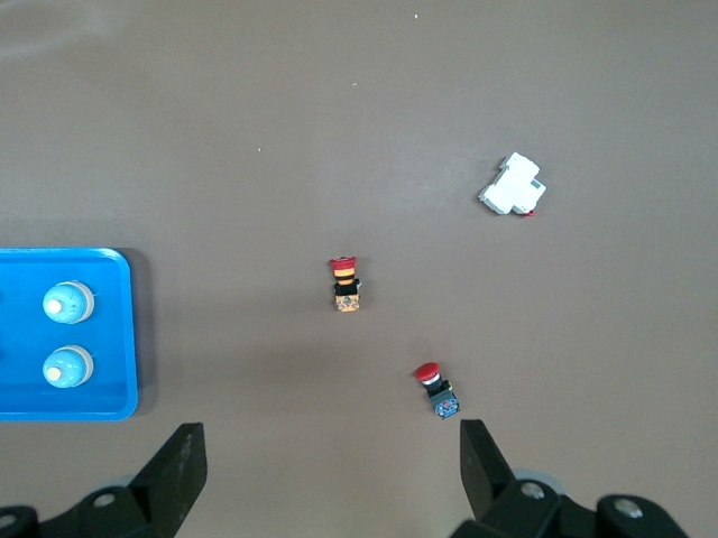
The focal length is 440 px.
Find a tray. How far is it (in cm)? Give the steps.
Pixel: (30, 271)
Edge pixels: (68, 248), (68, 419)
Size in pixels = 419 - 248 = 171 px
Physical size ~ 26.1 cm
Depth = focal length * physical size / size in pixels = 440 * 26.1 / 171 = 67.2 cm
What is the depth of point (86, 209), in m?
0.650
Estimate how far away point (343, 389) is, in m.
0.670
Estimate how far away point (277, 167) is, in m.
0.638
